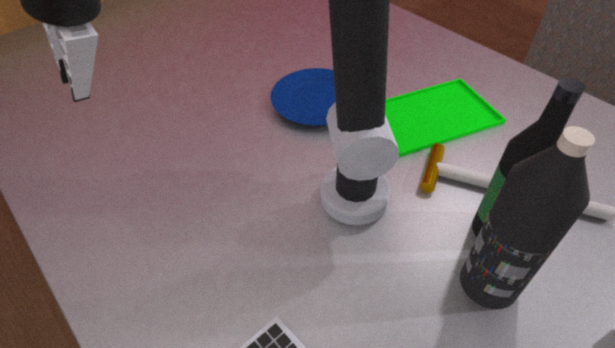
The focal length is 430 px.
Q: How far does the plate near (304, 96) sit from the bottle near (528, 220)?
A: Somewhere around 0.606 meters.
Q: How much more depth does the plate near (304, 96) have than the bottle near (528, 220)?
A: Around 0.496 meters deeper.
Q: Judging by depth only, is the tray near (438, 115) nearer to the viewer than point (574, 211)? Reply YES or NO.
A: NO
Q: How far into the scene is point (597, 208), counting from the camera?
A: Roughly 0.734 meters.
